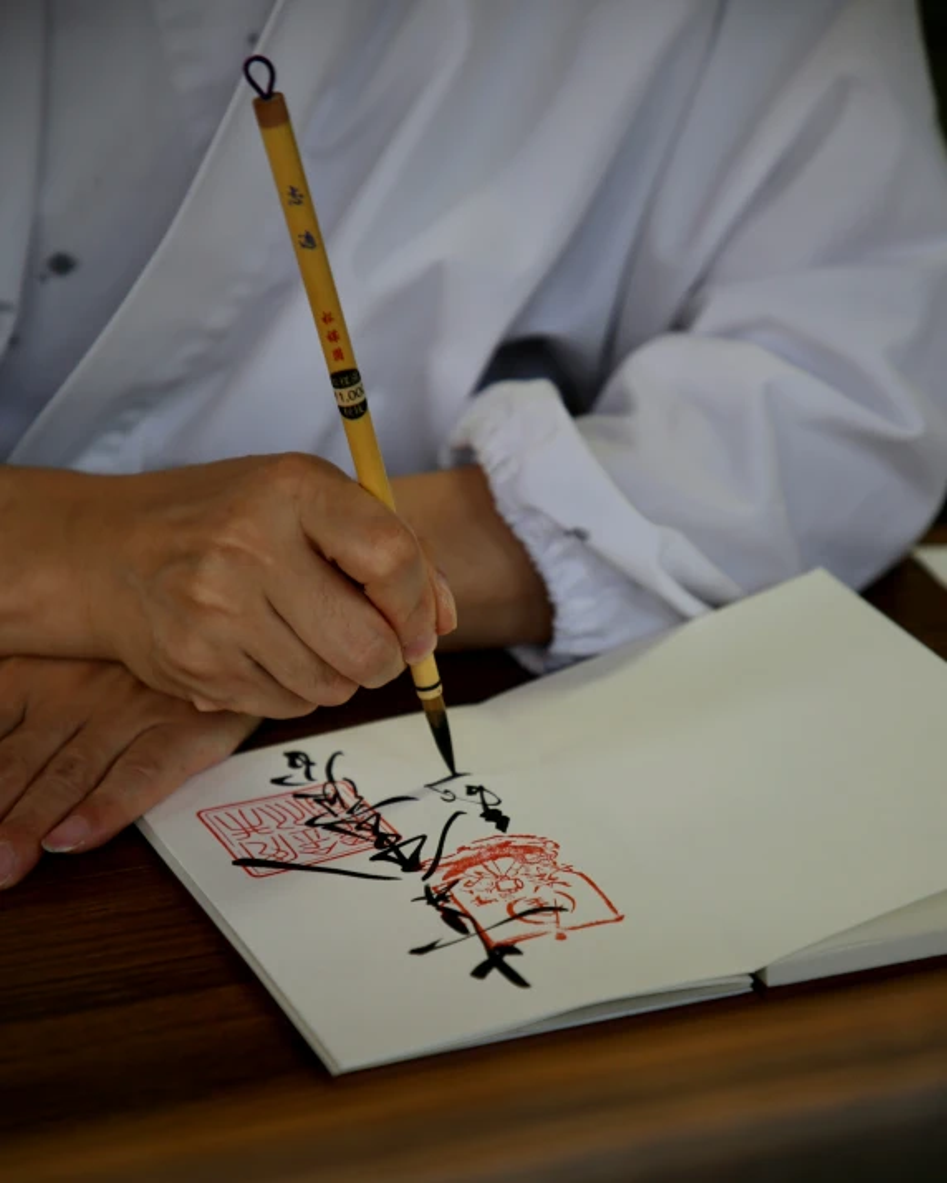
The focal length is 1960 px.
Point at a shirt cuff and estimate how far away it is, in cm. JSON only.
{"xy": [545, 526], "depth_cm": 63.2}
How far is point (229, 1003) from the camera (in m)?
0.48
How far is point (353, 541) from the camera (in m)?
0.52
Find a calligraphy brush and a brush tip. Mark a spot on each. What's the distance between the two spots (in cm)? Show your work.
Calligraphy brush: at (333, 343), depth ≈ 51.2 cm
Brush tip: at (442, 737), depth ≈ 56.1 cm
Difference across the image ≈ 11.0 cm
Depth difference = 56.1 − 51.2 = 4.9 cm
Total distance = √(difference across the image² + depth difference²) = √(11.0² + 4.9²) = 12.0 cm
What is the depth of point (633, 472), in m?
0.64
